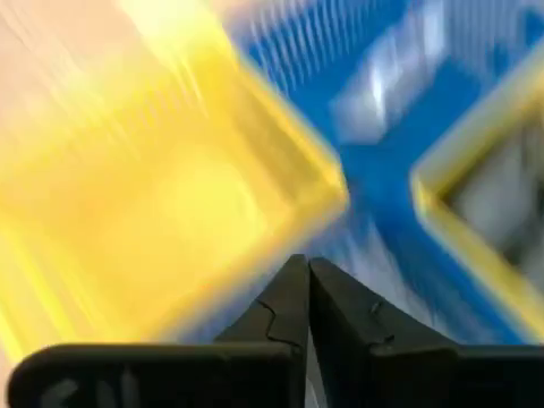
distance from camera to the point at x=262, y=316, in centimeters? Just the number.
6.8
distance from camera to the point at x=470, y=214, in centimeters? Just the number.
16.7
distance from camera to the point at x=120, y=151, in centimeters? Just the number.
20.4
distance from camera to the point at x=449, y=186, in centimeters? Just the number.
17.1
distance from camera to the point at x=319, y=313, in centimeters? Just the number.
8.7
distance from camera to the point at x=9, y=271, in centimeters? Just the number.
17.9
